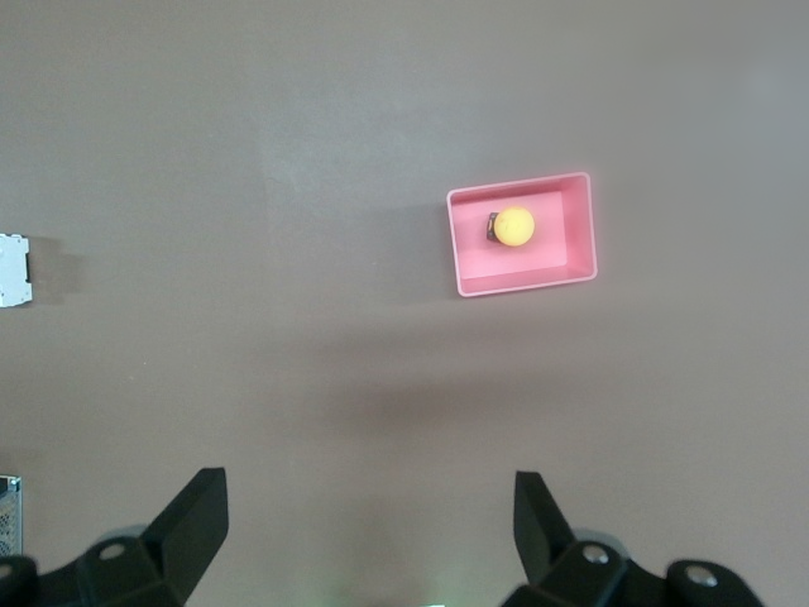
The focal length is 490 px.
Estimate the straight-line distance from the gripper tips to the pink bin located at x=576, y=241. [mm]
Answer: 448
